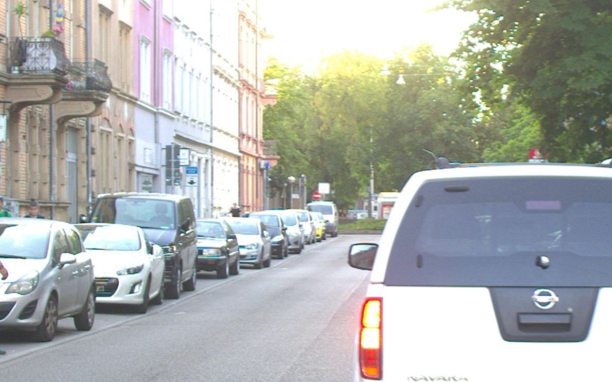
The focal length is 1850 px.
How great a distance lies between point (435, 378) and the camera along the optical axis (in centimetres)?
844

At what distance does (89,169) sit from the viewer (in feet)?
169

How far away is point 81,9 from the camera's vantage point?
1928 inches

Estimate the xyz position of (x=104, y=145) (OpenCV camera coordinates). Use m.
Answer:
(-5.66, -1.26, 52.06)

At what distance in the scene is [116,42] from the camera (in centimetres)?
5403

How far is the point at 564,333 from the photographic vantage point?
8405mm

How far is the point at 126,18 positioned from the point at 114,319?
29949mm

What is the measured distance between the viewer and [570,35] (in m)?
28.6

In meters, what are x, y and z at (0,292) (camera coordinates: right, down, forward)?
(-3.26, 1.08, 19.76)

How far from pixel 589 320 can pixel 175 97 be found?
5865 cm

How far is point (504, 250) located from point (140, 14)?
167ft

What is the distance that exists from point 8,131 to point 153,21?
79.5 feet

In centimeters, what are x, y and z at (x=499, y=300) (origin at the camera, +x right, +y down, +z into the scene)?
(88, 50, 843)

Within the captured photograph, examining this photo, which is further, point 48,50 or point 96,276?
point 48,50

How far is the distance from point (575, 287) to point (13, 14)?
34.0m

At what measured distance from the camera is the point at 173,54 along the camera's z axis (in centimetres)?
6589

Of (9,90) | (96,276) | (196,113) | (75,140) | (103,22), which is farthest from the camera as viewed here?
(196,113)

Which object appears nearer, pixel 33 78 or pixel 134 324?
pixel 134 324

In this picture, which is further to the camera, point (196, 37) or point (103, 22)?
point (196, 37)

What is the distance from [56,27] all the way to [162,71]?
17.6m

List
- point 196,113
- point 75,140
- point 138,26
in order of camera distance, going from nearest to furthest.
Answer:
point 75,140 < point 138,26 < point 196,113

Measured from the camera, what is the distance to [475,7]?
88.8 ft

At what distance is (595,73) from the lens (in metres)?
31.3
